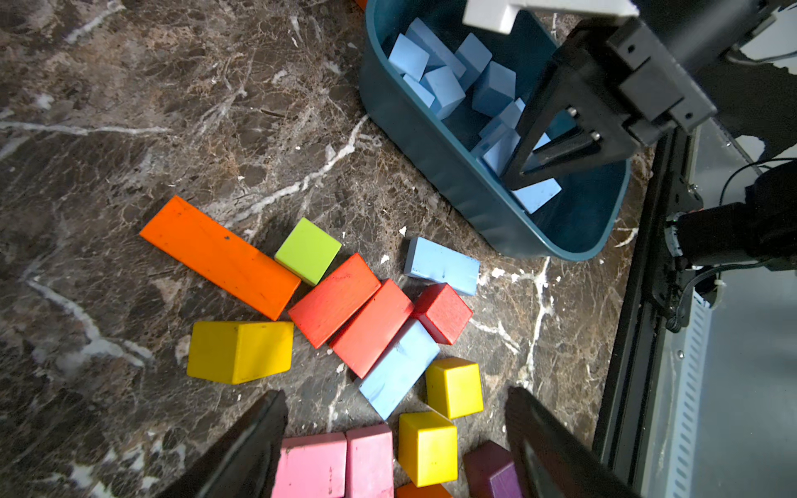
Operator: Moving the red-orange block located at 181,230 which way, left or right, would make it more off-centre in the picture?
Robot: left
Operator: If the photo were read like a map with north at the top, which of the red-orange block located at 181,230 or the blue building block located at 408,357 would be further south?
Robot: the blue building block
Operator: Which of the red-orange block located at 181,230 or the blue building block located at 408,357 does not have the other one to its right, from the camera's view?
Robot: the blue building block
